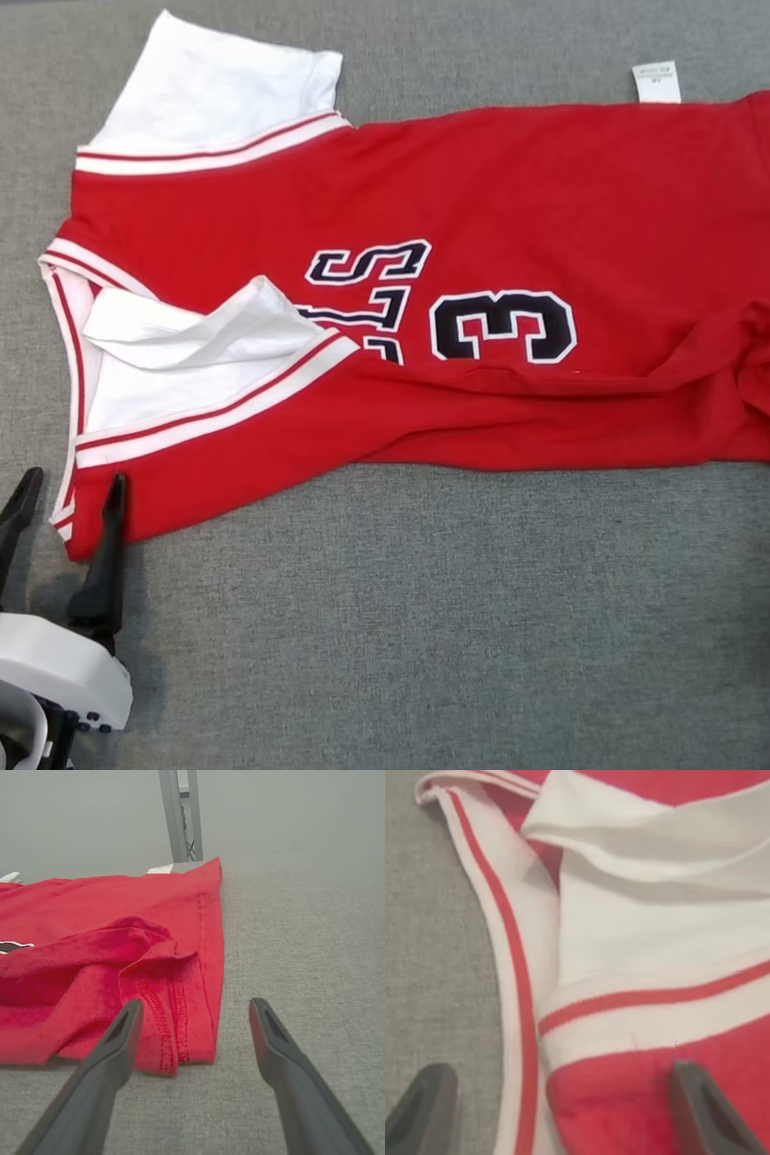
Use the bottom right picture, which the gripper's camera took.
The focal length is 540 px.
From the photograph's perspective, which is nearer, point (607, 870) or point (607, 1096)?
point (607, 1096)

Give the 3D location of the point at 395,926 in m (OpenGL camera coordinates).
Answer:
(-0.050, 0.010, -0.148)

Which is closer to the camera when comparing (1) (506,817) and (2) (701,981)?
(2) (701,981)

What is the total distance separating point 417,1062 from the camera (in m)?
0.119

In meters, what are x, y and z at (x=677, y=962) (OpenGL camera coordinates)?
(0.024, 0.000, -0.132)

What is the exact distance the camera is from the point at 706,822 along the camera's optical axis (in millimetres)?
153

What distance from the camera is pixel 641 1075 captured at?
0.108 m

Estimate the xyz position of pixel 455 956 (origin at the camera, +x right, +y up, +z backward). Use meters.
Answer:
(-0.032, 0.001, -0.142)

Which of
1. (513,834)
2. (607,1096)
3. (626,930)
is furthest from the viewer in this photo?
(513,834)

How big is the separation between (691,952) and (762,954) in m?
0.018

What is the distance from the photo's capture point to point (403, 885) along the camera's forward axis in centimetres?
16.1

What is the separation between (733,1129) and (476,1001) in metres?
0.071

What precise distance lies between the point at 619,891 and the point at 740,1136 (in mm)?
81

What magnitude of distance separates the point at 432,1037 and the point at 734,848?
9.7 centimetres

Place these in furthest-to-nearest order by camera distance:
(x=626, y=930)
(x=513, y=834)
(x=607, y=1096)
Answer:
(x=513, y=834), (x=626, y=930), (x=607, y=1096)

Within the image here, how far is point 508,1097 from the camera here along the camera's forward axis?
4.44 inches

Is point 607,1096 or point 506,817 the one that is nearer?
point 607,1096

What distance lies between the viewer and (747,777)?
20.6 cm

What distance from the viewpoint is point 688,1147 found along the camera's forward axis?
0.092 m

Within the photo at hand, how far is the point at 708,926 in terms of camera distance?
14.3 cm

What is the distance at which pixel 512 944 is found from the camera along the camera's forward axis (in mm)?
145

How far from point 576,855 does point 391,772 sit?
0.327ft
